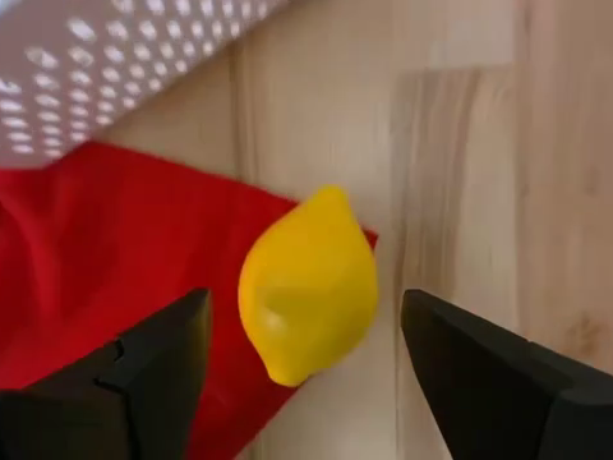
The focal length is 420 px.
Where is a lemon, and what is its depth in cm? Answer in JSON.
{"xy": [308, 303], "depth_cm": 12.0}
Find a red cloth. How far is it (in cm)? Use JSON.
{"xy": [10, 281], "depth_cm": 15.8}
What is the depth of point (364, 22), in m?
0.155
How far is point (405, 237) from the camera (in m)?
0.156
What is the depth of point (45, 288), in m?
0.158
